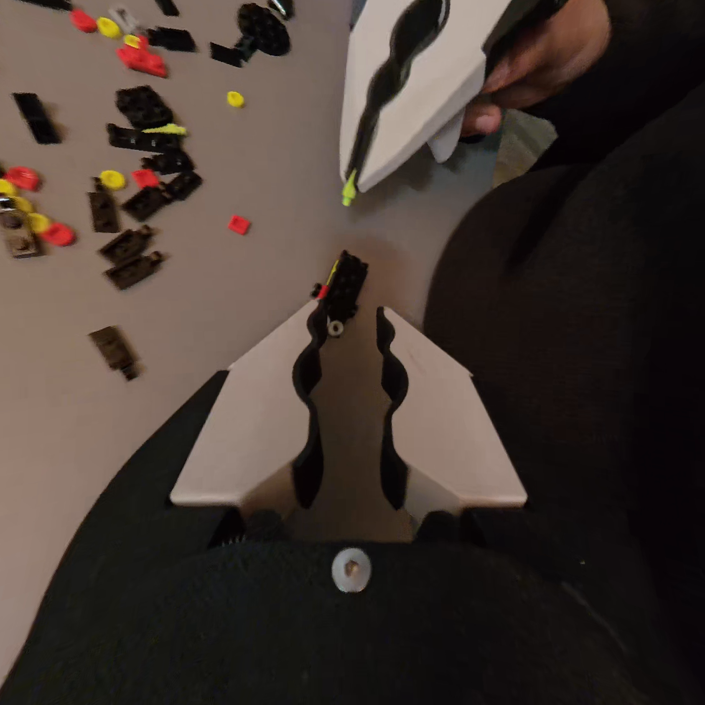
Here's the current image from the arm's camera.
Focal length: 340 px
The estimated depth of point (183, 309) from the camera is 5.8 inches.
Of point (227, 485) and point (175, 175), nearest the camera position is point (227, 485).
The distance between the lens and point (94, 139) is 5.7 inches.
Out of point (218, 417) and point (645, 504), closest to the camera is point (218, 417).
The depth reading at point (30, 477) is 4.5 inches.
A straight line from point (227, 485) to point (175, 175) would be 6.1 inches long.
